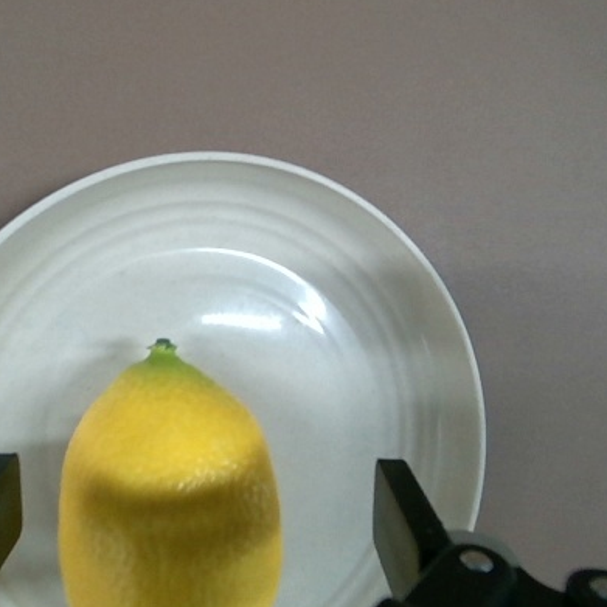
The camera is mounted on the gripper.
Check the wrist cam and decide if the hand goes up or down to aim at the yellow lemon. Up.
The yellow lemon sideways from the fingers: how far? 0.3 inches to the left.
